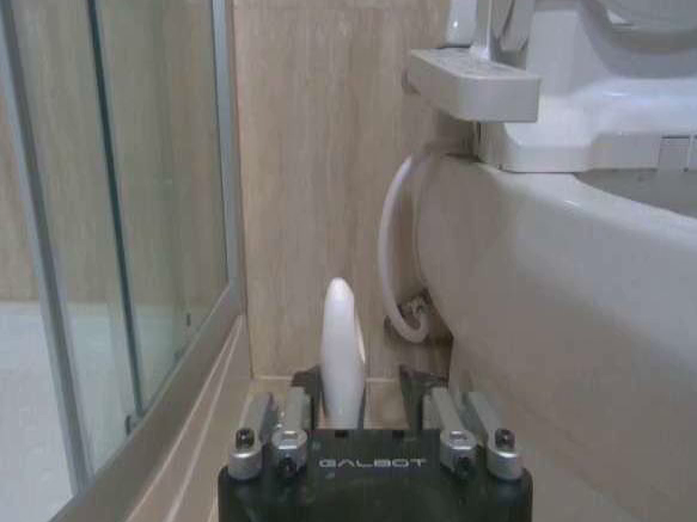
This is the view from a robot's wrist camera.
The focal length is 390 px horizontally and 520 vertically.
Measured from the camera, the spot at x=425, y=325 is 73.5 centimeters away.
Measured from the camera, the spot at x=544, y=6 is 42.3 centimeters away.
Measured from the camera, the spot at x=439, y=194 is 54.3 centimeters away.
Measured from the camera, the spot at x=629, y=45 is 43.3 centimeters away.
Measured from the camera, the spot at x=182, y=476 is 59.8 centimeters away.
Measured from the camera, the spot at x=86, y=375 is 41.3 centimeters away.
